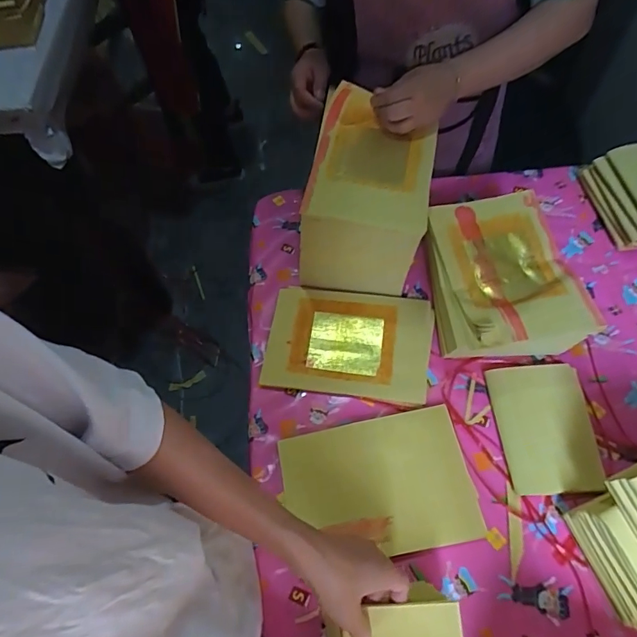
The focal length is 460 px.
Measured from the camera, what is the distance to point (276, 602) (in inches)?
21.01

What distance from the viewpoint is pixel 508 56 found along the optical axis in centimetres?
62.6

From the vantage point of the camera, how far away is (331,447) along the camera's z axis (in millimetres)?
588

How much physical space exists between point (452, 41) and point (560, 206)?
0.31m

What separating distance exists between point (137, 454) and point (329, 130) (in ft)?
1.62

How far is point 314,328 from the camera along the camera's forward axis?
0.69 m

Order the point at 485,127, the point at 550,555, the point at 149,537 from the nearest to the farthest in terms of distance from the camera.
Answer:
the point at 149,537, the point at 550,555, the point at 485,127

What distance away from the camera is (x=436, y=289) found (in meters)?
0.65

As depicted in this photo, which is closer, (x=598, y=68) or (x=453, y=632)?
(x=453, y=632)

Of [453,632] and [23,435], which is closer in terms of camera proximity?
[23,435]

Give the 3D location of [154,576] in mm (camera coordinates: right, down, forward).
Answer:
(-95, 150, 268)

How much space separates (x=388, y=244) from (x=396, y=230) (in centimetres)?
3.1

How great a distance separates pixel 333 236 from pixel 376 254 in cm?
6.4

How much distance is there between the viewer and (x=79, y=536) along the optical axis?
225 millimetres

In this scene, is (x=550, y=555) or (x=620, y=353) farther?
(x=620, y=353)

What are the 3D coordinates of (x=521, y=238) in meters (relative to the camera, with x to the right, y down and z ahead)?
(0.277, -0.110, 0.626)

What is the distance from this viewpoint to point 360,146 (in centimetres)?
64.1

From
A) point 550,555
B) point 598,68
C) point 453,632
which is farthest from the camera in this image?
point 598,68

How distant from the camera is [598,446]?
0.59 meters

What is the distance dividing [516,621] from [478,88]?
68.0cm

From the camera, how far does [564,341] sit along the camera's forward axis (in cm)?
58.1

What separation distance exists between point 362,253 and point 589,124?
135.6 cm

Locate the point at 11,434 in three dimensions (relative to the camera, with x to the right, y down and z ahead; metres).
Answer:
(-0.184, 0.070, 0.278)
